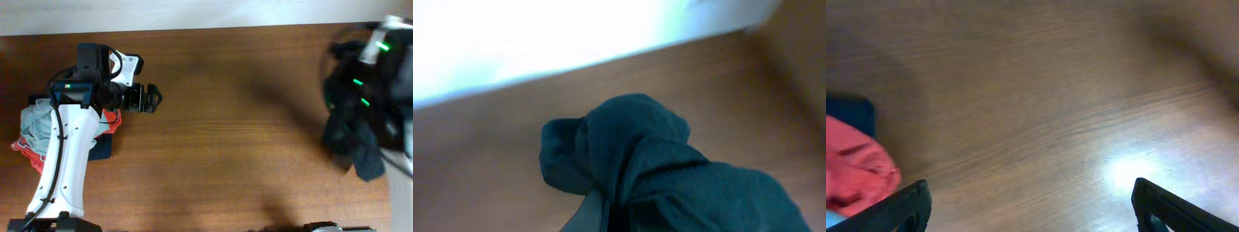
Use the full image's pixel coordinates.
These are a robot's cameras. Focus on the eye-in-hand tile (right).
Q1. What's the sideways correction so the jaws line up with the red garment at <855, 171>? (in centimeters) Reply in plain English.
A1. I need to move sideways to line up with the red garment at <855, 171>, and the move is 17.6cm left.

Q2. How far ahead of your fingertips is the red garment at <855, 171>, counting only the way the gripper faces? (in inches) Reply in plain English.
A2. Along the tool axis, the red garment at <855, 171> sits beyond the tool tip by 3.5in.

